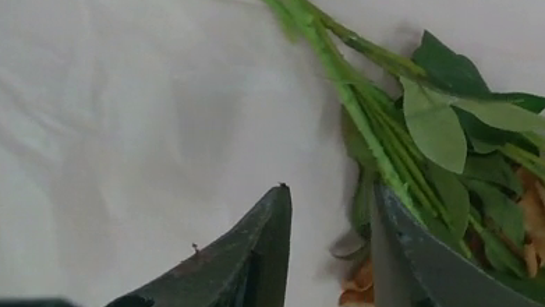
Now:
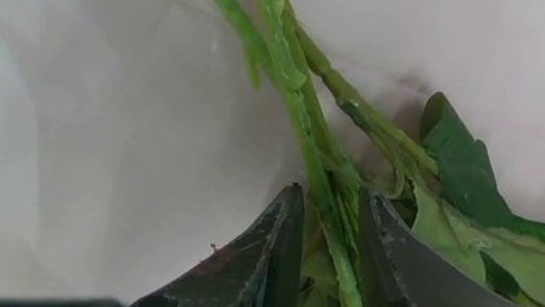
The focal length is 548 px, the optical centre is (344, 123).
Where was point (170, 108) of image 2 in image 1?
[244, 69]
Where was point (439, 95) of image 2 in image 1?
[424, 31]
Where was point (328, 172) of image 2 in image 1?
[349, 84]
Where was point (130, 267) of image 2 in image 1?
[240, 177]
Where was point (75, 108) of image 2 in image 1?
[189, 77]
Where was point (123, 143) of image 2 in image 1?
[220, 95]
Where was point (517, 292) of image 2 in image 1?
[502, 137]
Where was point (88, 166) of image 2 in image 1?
[203, 112]
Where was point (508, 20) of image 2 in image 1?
out of view
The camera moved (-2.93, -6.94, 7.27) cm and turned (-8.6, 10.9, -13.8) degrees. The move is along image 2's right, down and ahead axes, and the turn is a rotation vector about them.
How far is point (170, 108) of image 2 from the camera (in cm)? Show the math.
In image 1: (244, 69)
Lens distortion: small
With the camera's turn undone = (244, 69) rotated by (8.6, -10.9, 13.8) degrees = (155, -58)
Parallax in y = -58 - 108 = -166 px
Pixels from centre = -58 - 123 = -181 px
Depth = (focal length * move down - pixels from centre * move ahead) / parallax = (548 * (-6.94) - (-181) * 7.27) / (-166) = (-3803.12 - (-1315.87)) / (-166) = -2487.25 / (-166) = 15.0 cm
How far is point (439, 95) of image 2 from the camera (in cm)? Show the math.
In image 1: (424, 31)
Lens distortion: small
With the camera's turn undone = (424, 31) rotated by (8.6, -10.9, 13.8) degrees = (351, -44)
Parallax in y = -44 - 95 = -139 px
Pixels from centre = -44 - 123 = -167 px
Depth = (focal length * move down - pixels from centre * move ahead) / parallax = (548 * (-6.94) - (-167) * 7.27) / (-139) = (-3803.12 - (-1214.09)) / (-139) = -2589.03 / (-139) = 18.6 cm
